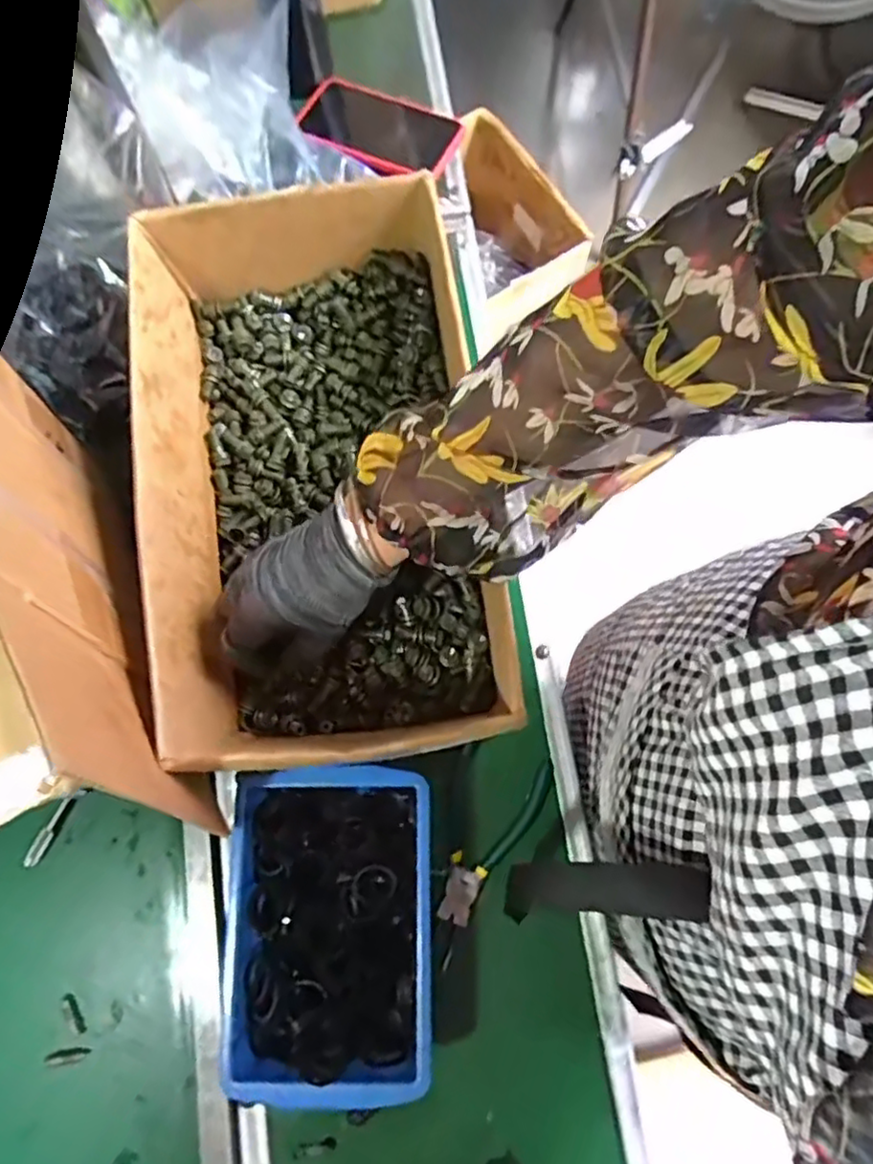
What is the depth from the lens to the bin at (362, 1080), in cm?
47.6
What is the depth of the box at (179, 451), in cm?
48.7
